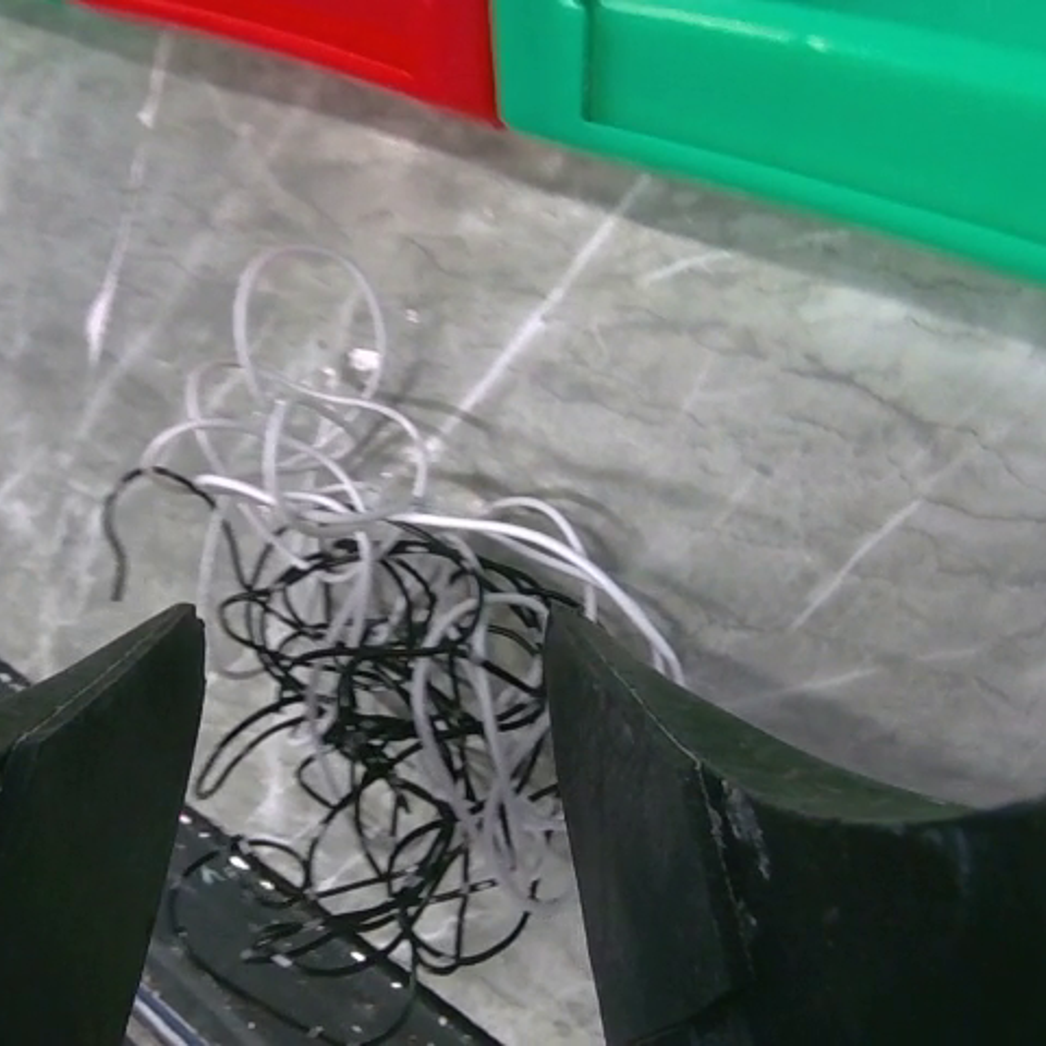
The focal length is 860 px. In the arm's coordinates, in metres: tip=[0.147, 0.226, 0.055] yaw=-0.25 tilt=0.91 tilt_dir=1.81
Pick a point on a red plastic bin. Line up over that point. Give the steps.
Red plastic bin: pixel (423, 49)
Going straight down, the gripper lands at: (474, 591)
Gap right in the image ≈ 0.008 m (measured parallel to the ground, though from here the point appears left of the landing spot)
Gap up in the image ≈ 0.096 m
Image right, in the arm's axes = (cos(yaw), sin(yaw)) = (cos(-0.25), sin(-0.25)) = (0.969, -0.247)
Image up, in the arm's axes = (-sin(yaw), cos(yaw)) = (0.247, 0.969)
Move = gap right × image right + gap up × image up = 0.008 × (0.969, -0.247) + 0.096 × (0.247, 0.969) = (0.031, 0.091) m
Goal = tip + move = (0.147, 0.226) + (0.031, 0.091) = (0.178, 0.317) m
Distance to move = √(0.031² + 0.091²) = 0.096 m
Already lined up (within 0.02 m)? 0.096 ≥ 0.02, so no
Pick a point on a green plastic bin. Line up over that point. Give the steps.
Green plastic bin: pixel (922, 120)
Going straight down, the gripper lands at: (474, 591)
Gap right in the image ≈ 0.078 m
Gap up in the image ≈ 0.073 m
Image right, in the arm's axes = (cos(yaw), sin(yaw)) = (cos(-0.25), sin(-0.25)) = (0.969, -0.247)
Image up, in the arm's axes = (-sin(yaw), cos(yaw)) = (0.247, 0.969)
Move = gap right × image right + gap up × image up = 0.078 × (0.969, -0.247) + 0.073 × (0.247, 0.969) = (0.094, 0.051) m
Goal = tip + move = (0.147, 0.226) + (0.094, 0.051) = (0.241, 0.277) m
Distance to move = √(0.094² + 0.051²) = 0.107 m
Already lined up (within 0.02 m)? 0.107 ≥ 0.02, so no
